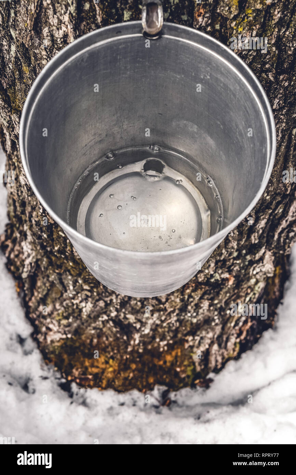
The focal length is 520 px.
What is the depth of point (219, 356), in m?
0.813
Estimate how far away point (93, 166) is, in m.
0.689
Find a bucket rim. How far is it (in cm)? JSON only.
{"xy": [137, 31], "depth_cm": 55.6}
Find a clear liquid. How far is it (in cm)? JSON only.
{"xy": [145, 201], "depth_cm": 67.3}
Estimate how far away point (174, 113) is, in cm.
65.6
